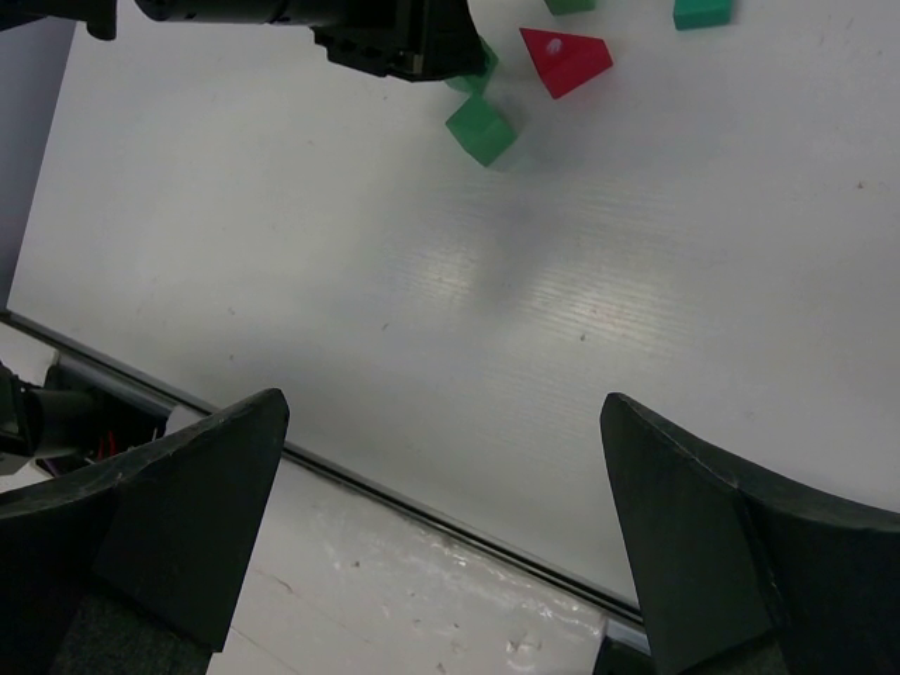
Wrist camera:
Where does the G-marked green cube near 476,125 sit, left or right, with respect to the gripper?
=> Right, judging by the image.
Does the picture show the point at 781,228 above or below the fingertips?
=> The point at 781,228 appears above the fingertips in the picture.
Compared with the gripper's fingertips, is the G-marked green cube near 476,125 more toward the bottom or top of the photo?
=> The G-marked green cube near 476,125 is nearer the top of the photo than the gripper's fingertips.
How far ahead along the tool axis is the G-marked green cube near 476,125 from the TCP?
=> I'd say 25 centimeters.
